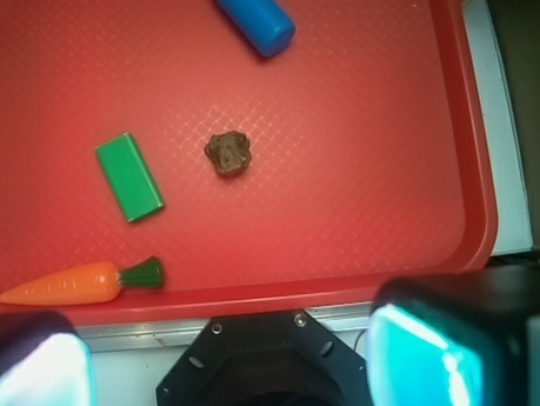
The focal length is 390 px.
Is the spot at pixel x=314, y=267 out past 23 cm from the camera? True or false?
True

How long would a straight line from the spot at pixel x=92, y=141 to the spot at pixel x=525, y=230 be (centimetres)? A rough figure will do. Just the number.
37

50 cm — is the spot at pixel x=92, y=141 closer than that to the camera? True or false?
True

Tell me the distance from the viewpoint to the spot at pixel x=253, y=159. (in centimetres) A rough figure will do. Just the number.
31

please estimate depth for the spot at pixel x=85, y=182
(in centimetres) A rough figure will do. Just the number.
30

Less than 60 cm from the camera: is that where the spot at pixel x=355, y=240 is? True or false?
True

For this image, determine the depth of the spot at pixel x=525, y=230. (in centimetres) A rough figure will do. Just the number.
34

